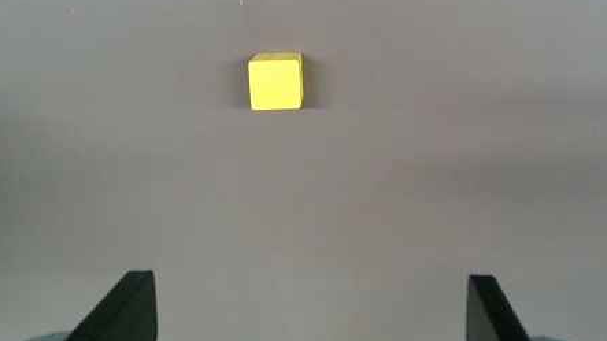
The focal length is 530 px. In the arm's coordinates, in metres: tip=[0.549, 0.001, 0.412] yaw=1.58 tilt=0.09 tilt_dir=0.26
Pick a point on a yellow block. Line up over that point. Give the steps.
Yellow block: pixel (273, 73)
Spot straight below the gripper: (329, 74)
Gap right in the image ≈ -0.054 m
Gap up in the image ≈ 0.010 m
Image right, in the arm's axes = (cos(yaw), sin(yaw)) = (cos(1.58), sin(1.58)) = (-0.009, 1.000)
Image up, in the arm's axes = (-sin(yaw), cos(yaw)) = (-1.000, -0.009)
Move = gap right × image right + gap up × image up = -0.054 × (-0.009, 1.000) + 0.010 × (-1.000, -0.009) = (-0.010, -0.054) m
New position = tip + move = (0.549, 0.001) + (-0.010, -0.054) = (0.539, -0.053) m
Distance to move = √((-0.010)² + (-0.054)²) = 0.055 m
Already lined up (within 0.02 m)? 0.055 ≥ 0.02, so no
